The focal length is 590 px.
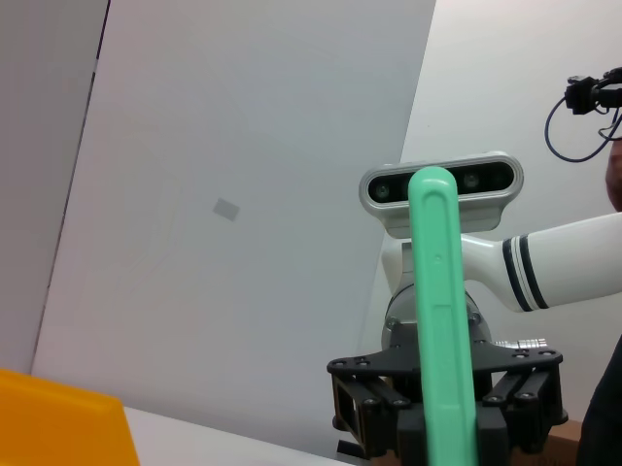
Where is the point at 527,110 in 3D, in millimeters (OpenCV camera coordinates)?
(904, -509, 2426)

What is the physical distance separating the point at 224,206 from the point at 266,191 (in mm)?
58

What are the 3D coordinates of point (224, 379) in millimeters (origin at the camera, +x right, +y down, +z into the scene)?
(-102, 184, 758)

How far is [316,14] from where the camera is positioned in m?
0.750

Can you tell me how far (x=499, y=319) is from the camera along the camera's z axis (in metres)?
2.353

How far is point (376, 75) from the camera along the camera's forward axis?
75.1 centimetres

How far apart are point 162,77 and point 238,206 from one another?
18.9 cm

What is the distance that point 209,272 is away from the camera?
756 mm

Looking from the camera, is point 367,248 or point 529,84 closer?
point 367,248

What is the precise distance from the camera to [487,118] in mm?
2449

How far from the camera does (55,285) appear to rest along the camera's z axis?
760 mm

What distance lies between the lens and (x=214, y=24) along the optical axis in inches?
29.59

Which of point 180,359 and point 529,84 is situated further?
point 529,84

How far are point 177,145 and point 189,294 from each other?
192 millimetres

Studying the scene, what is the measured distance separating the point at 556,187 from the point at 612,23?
0.646 meters

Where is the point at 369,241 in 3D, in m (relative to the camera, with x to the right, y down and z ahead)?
(0.083, 0.008, 0.754)

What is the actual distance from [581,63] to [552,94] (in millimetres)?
171

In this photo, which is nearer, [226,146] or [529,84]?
[226,146]

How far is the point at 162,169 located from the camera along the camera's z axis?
755 millimetres

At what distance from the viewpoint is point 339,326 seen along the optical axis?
2.479 feet

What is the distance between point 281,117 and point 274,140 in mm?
30
